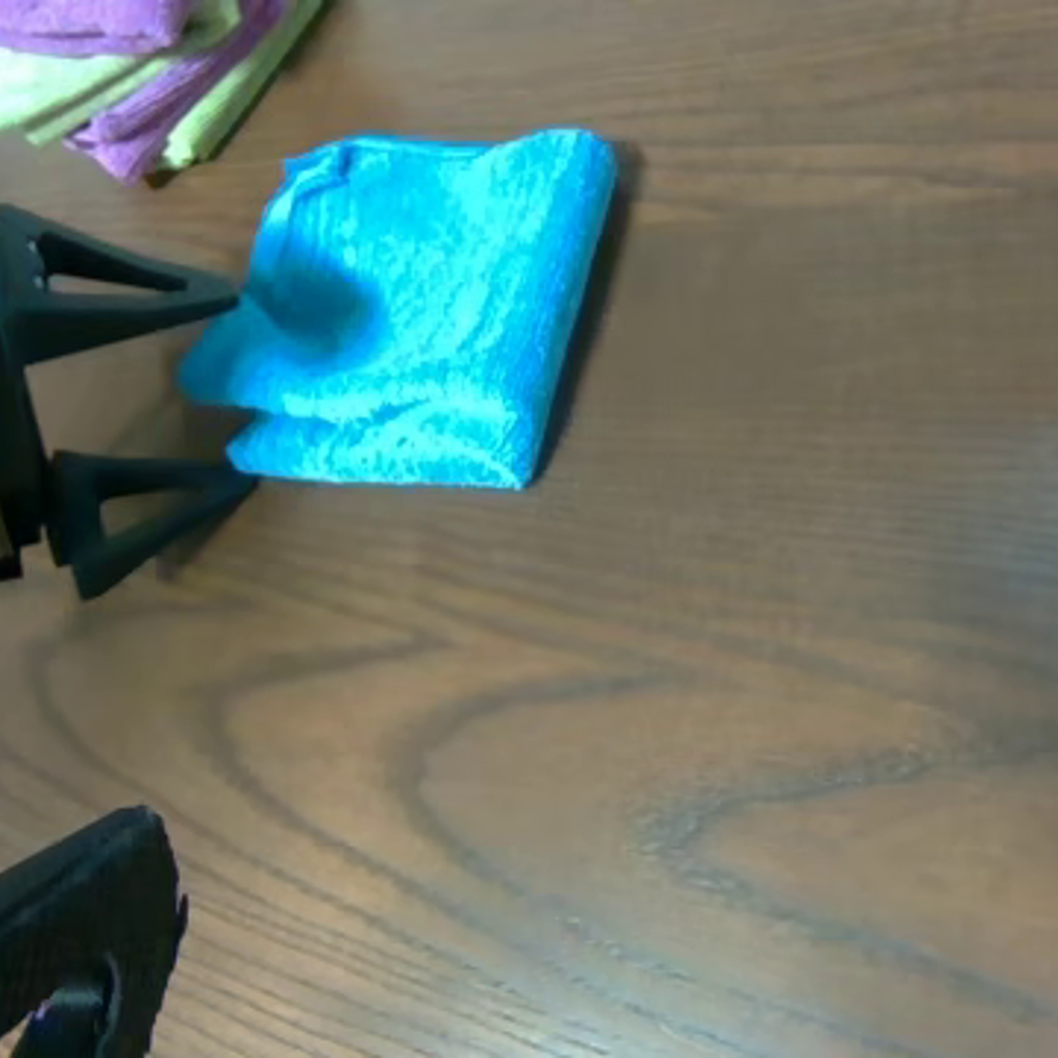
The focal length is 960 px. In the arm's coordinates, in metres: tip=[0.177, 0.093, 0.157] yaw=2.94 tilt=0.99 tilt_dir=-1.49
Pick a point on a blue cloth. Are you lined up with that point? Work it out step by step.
Blue cloth: at (386, 348)
Spot straight below the gripper: (891, 979)
Offset right in the picture ≈ -0.157 m
Offset up in the picture ≈ 0.218 m
Picture right, in the arm's axes = (cos(yaw), sin(yaw)) = (cos(2.94), sin(2.94)) = (-0.980, 0.200)
Picture up, in the arm's axes = (-sin(yaw), cos(yaw)) = (-0.200, -0.980)
Move = offset right × picture right + offset up × picture up = -0.157 × (-0.980, 0.200) + 0.218 × (-0.200, -0.980) = (0.110, -0.245) m
Goal = tip + move = (0.177, 0.093) + (0.110, -0.245) = (0.287, -0.152) m
Distance to move = √(0.110² + (-0.245)²) = 0.269 m
Lined up (within 0.02 m)? 0.269 ≥ 0.02, so no
